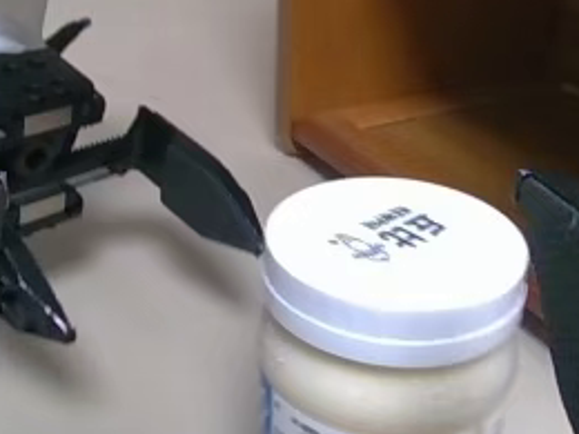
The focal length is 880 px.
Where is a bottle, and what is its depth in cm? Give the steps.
Position in the image: (393, 274)
Endpoints: (262, 381), (509, 387)
Span in the image = √((509 − 262)² + (387 − 381)²) = 247 px
Real span ≈ 5.4 cm
Distance = focal length × real span ÷ span in the image = 880 × 5.4 ÷ 247 = 19.2 cm
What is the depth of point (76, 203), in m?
0.305
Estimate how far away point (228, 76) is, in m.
0.530
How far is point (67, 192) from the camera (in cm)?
30.0
